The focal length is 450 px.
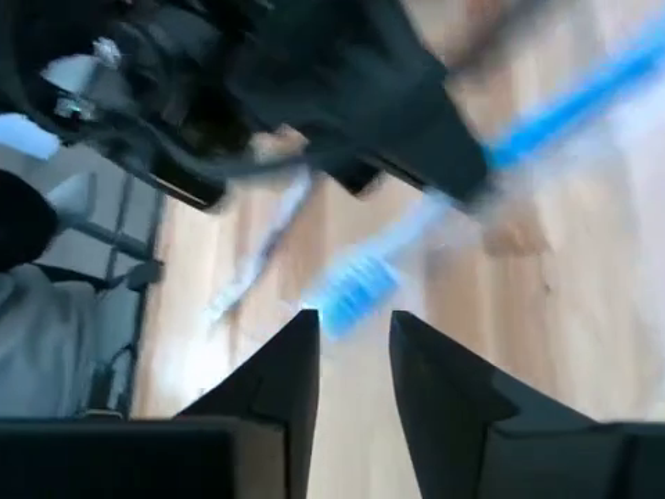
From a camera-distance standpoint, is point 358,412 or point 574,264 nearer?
point 574,264

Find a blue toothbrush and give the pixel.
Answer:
[356,294]

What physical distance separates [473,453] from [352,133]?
9.9 centimetres

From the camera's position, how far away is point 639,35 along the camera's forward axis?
29.9 cm

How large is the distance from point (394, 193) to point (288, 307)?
129mm

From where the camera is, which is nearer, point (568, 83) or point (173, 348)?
point (568, 83)

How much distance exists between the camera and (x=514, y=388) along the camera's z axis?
0.223ft

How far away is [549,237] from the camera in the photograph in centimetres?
29.1

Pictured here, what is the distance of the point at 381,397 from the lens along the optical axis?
1.041 ft

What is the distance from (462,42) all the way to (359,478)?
13.50 inches

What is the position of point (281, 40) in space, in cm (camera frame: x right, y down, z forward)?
(-1.5, -6.3, 13.5)

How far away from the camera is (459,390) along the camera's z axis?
0.07 metres

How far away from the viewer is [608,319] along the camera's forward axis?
261mm

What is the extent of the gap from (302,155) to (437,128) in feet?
0.20

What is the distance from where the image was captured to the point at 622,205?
275 mm

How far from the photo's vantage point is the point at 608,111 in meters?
0.29

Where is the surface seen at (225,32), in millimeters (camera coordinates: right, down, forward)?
(-36, -72, 147)

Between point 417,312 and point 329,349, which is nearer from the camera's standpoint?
point 417,312
